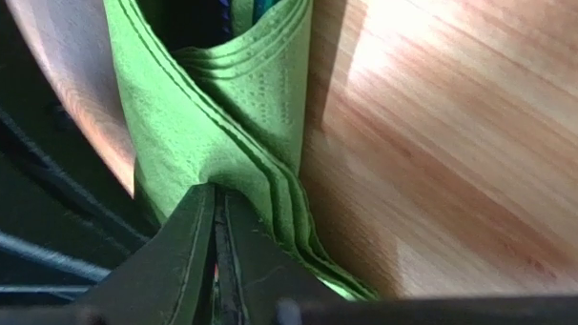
Tell me how far into the scene the napkin at (193,107) sits, measured from the camera. Measure in centimetres.
Answer: 11.5cm
The surface at (353,165) nearer to the lens than the surface at (127,174)?
Answer: yep
Pick the farther one: the surface at (226,65) or the surface at (520,126).
Answer: the surface at (226,65)
In this picture, how far from the camera is the surface at (126,22), in centimetres?
Answer: 11.2cm
how far apart the surface at (226,65) and the napkin at (193,107)
Measure in centimetres.
Answer: 1.4cm
How far does the camera sit from the surface at (437,219), in centimetres?
Answer: 10.7cm
Along the viewing direction, how far away is the surface at (166,248), in centimetres?
Answer: 10.2cm
